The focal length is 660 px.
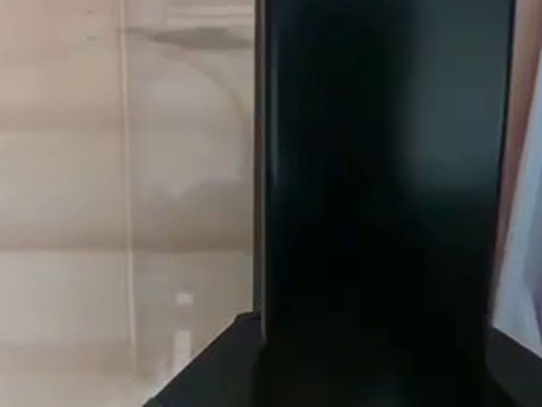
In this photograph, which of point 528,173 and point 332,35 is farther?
point 528,173

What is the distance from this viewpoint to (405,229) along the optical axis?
0.248 feet

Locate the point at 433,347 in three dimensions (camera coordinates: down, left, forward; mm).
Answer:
(17, -20, 78)

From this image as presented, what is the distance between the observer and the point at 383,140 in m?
0.074

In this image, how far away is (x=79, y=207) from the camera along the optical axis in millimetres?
163

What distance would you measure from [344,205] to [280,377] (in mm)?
23

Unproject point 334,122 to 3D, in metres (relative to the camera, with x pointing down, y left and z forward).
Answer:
(-0.009, -0.007, 0.074)

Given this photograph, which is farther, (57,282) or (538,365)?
(57,282)

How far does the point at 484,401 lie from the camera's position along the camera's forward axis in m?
0.077

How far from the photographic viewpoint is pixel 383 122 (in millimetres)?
73

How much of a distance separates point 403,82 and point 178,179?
0.320 feet

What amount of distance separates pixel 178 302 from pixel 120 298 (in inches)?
0.58

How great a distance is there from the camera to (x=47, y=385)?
0.164 meters

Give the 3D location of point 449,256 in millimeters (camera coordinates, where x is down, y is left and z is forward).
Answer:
(6, -21, 76)

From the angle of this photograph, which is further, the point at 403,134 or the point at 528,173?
the point at 528,173

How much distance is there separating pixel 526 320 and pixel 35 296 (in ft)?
0.383

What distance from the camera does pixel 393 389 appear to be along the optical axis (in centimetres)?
7.9

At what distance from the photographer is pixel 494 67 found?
7.2 cm

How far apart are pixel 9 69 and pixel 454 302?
0.130m

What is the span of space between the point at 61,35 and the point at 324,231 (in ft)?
0.372

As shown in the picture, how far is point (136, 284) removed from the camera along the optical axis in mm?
163
